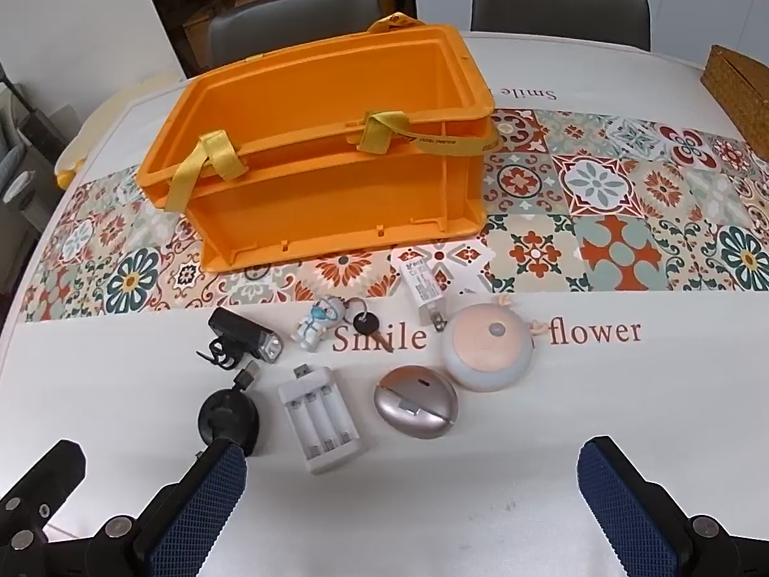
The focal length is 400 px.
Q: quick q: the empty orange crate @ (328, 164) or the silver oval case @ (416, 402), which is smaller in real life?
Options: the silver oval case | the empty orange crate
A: the silver oval case
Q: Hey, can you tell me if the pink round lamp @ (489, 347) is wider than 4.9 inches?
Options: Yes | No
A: No
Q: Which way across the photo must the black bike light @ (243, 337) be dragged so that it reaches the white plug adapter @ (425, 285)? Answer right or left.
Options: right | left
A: right
